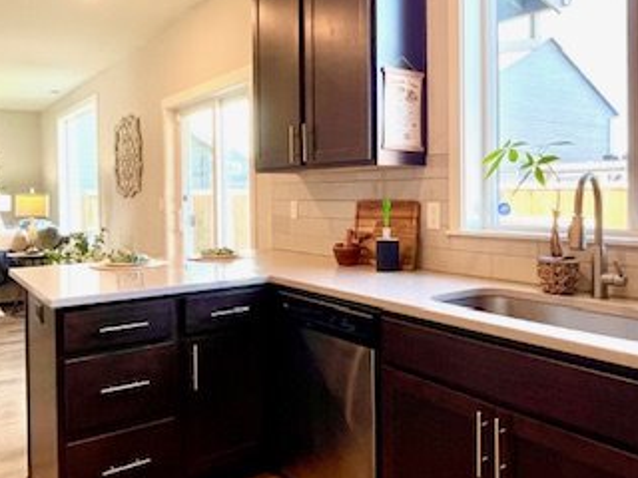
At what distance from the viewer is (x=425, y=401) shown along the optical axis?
187 cm

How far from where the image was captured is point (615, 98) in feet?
7.54

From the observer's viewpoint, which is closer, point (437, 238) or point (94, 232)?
point (437, 238)

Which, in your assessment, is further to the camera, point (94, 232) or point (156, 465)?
point (94, 232)

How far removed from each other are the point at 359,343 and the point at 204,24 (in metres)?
3.38

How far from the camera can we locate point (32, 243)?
24.3 feet

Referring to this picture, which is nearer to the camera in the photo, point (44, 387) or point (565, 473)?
point (565, 473)

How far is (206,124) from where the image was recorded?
5.06 m

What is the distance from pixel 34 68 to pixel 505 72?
565 cm

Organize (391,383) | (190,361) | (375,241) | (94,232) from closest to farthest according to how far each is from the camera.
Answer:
(391,383)
(190,361)
(375,241)
(94,232)

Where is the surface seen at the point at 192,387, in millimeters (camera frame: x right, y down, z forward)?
(-485, 568, 2405)

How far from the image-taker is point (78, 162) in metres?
8.62

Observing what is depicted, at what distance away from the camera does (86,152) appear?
27.2ft

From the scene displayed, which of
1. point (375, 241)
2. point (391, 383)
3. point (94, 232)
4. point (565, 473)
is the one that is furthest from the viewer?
point (94, 232)

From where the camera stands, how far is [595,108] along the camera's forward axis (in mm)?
2366

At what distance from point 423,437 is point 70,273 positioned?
165cm

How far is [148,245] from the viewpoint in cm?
577

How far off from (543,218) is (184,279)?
54.7 inches

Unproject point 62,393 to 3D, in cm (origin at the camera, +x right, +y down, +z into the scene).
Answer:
(-87, 52, 210)

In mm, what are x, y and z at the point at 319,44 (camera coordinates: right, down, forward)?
(-3, -842, 2882)

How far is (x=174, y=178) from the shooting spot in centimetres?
532

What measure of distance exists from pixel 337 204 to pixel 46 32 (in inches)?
138

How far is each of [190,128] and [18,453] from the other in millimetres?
3059
